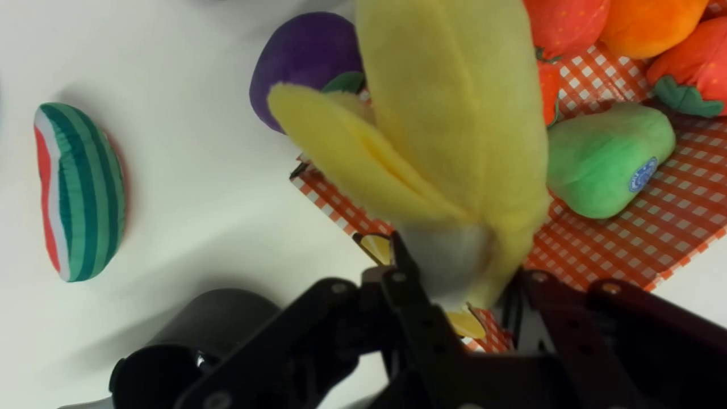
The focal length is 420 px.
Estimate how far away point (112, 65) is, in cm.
30.8
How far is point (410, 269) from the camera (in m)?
0.135
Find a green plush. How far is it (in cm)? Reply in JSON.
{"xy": [614, 159], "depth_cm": 23.5}
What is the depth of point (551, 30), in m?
0.240
